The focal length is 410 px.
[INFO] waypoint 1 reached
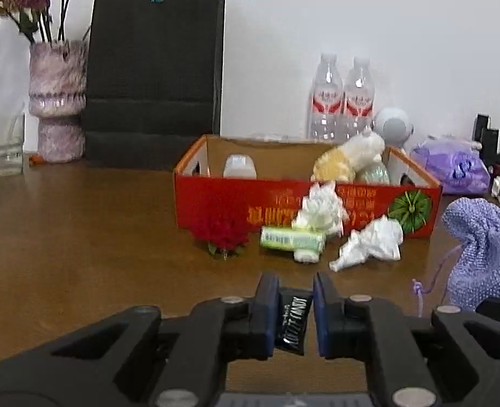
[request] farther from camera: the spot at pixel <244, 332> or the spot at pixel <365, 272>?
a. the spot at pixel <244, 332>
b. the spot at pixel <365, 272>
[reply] b
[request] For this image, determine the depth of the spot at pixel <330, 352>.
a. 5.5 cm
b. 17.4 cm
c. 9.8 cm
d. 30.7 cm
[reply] c
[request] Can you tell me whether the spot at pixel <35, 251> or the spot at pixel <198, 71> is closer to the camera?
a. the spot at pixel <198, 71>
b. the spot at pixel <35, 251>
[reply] b
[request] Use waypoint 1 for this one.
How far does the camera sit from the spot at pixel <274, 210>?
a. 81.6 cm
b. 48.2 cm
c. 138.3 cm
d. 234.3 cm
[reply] b
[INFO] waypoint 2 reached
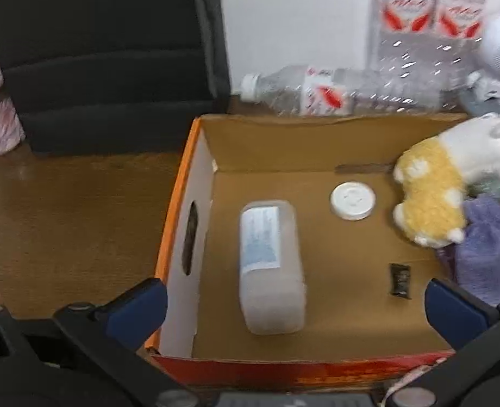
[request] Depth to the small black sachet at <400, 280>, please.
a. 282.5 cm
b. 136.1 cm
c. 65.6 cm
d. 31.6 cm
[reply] d
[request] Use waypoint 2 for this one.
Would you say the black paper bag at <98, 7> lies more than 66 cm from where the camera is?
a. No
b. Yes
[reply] a
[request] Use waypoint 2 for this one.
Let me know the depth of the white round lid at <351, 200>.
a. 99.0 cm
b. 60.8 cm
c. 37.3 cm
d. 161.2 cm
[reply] c
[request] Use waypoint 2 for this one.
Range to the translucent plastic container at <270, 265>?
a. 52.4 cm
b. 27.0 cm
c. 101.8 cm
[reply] b
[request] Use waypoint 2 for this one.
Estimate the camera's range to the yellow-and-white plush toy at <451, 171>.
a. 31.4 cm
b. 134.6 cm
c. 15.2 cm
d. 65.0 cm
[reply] a
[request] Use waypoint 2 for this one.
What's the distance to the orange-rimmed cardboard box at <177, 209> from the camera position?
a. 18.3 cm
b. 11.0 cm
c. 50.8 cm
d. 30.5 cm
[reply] d
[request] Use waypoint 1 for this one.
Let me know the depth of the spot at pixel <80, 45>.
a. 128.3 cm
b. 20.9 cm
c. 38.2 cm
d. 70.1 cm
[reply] d
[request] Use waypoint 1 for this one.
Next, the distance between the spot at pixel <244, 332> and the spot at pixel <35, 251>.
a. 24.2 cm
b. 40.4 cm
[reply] b
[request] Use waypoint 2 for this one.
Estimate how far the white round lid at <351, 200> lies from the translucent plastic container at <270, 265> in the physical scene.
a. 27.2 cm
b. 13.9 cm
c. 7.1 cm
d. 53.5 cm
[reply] b
